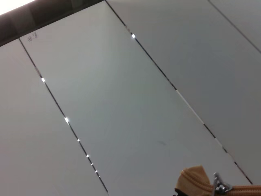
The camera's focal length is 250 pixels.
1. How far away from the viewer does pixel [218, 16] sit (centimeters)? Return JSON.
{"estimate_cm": 95.5}
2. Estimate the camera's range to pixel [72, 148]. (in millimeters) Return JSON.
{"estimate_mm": 802}
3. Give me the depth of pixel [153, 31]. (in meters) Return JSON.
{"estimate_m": 0.937}
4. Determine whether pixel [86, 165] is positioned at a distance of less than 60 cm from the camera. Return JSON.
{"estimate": false}
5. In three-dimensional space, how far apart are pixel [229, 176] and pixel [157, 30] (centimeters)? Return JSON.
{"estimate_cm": 56.8}
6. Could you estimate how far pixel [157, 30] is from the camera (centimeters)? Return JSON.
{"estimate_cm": 93.4}
